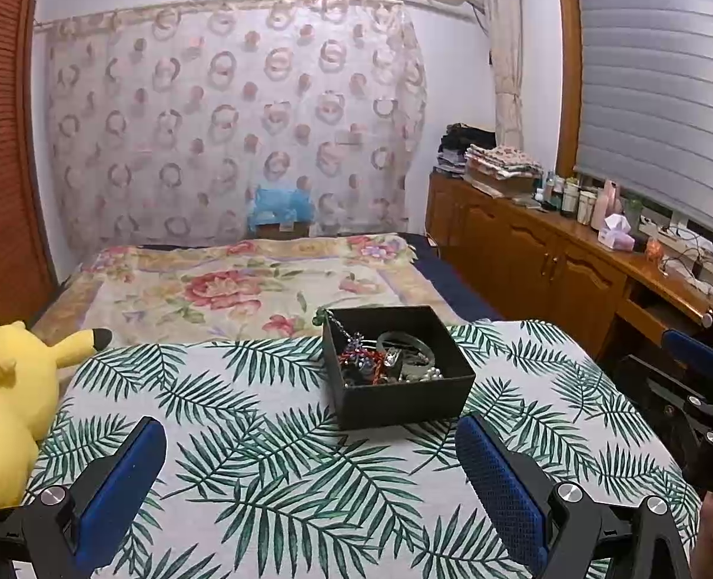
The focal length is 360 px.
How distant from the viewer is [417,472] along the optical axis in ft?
0.929

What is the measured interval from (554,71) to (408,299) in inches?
65.99

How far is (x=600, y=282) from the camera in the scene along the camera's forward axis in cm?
116.2

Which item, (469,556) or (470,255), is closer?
(469,556)

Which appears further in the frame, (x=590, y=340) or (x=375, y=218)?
(x=375, y=218)

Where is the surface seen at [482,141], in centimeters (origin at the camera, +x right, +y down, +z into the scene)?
(78.6, -90.6, 200.2)

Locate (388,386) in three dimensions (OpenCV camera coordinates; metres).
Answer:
(0.029, 0.083, 0.302)

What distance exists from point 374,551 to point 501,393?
236mm

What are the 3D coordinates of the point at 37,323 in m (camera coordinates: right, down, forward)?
(-0.893, 0.078, 0.730)

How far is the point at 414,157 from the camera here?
219.7 centimetres

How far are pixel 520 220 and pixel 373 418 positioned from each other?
60.70 inches

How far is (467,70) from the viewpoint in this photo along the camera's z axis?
6.626 feet

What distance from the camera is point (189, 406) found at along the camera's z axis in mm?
321

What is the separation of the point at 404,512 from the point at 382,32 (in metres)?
2.325

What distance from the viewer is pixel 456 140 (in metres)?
2.065

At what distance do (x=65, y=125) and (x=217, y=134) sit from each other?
0.953 metres

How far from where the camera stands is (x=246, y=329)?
0.928m

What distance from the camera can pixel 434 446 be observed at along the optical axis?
0.311 metres

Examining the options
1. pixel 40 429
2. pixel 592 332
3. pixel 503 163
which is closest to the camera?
pixel 40 429

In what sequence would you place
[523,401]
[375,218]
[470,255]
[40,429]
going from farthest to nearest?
[375,218] → [470,255] → [40,429] → [523,401]

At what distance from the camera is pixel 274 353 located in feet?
1.346

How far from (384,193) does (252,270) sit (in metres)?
1.225

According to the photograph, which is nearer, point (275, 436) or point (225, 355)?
point (275, 436)
